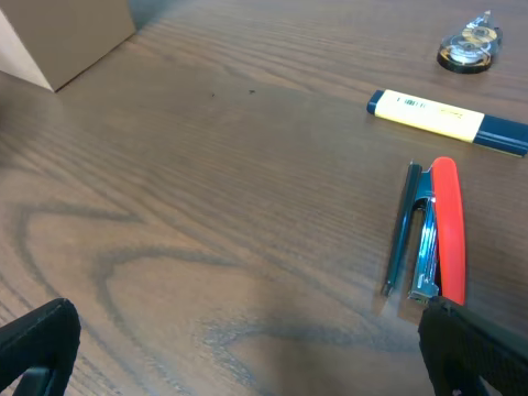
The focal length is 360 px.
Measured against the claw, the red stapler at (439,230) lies right.
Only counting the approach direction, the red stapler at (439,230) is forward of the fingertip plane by 4.3 in.
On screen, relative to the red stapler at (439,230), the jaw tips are lower.
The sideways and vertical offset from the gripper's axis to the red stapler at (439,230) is 4.4 in to the right and 1.3 in down.
